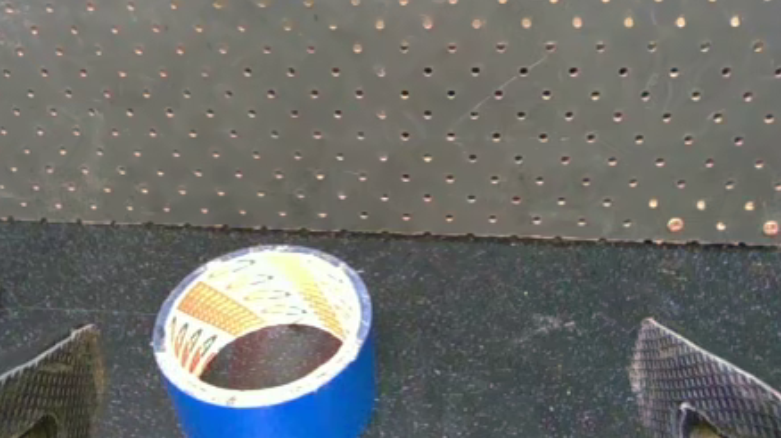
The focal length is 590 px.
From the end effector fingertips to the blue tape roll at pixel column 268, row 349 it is 21.3 cm.
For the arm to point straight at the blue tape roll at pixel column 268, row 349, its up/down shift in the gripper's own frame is 15.4 cm down.
